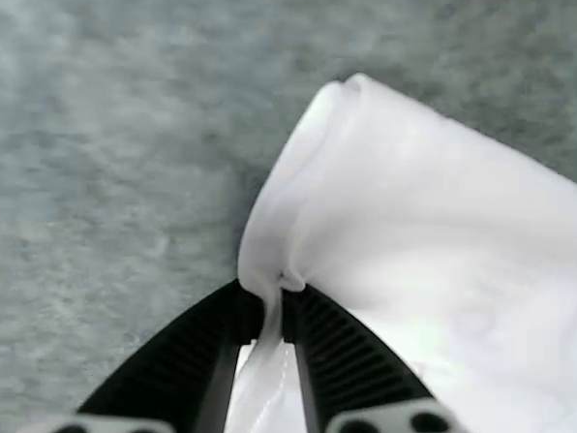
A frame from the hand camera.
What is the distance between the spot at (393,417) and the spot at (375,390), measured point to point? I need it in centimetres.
~1.1 centimetres.
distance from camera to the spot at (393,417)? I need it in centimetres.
~7.6 centimetres.
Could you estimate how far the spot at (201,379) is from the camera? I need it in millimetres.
~89 millimetres.
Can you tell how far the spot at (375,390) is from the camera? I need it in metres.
~0.087 metres.
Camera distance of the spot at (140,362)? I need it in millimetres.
~92 millimetres.
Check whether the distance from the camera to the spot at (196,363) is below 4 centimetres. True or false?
False.
